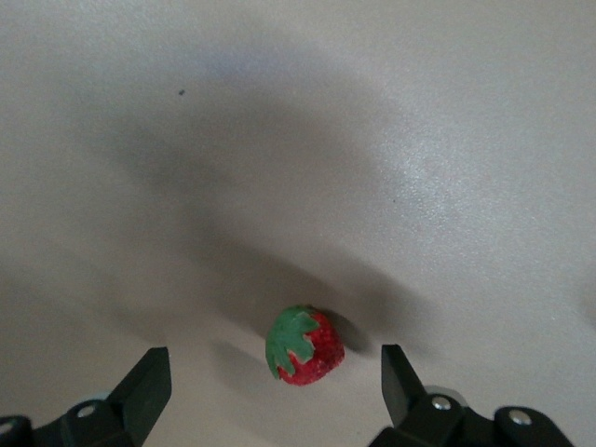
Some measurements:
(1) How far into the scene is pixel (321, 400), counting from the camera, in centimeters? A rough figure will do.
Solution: 17cm from the camera.
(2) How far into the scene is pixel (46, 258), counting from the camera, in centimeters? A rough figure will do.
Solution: About 16cm from the camera.
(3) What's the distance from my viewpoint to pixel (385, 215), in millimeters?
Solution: Around 148mm.
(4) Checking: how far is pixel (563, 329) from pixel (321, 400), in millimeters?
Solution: ~111mm
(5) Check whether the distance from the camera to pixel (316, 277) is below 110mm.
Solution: no
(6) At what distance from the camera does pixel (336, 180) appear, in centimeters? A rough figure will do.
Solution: Around 15cm.
